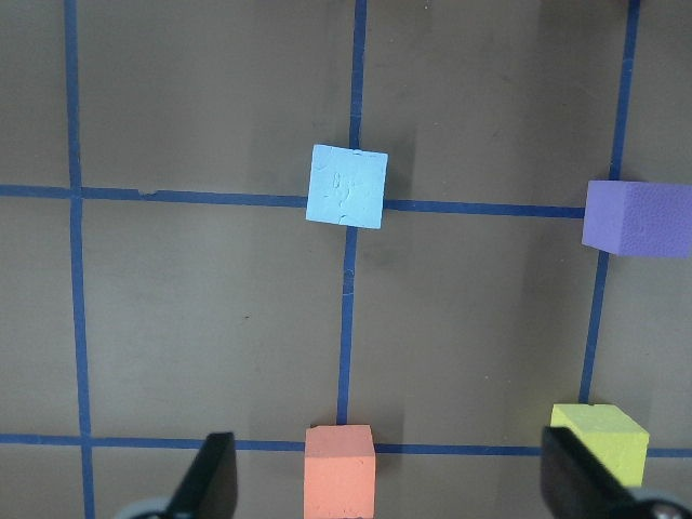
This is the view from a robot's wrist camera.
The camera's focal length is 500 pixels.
(1) Need depth of the spot at pixel (389, 477) from the camera. Use cm. Round it.
Solution: 50
(2) Estimate depth: the spot at pixel (336, 58). Use cm. Round it.
Solution: 43
(3) Depth to the spot at pixel (274, 70), please. Use cm. Round it.
Solution: 43
(4) If I'm looking through this camera, how far away is the spot at pixel (366, 407)? Use cm. Round it.
Solution: 49
(5) What depth would a depth sensor at the camera report for the spot at pixel (518, 253)? Use cm. Round it.
Solution: 47
(6) I need the actual distance from the spot at pixel (41, 34) to the spot at pixel (366, 407), not the on-screen one. Use cm. Round it.
Solution: 44
(7) What depth does the camera see the spot at pixel (41, 34) at? Use cm. Round it.
Solution: 42
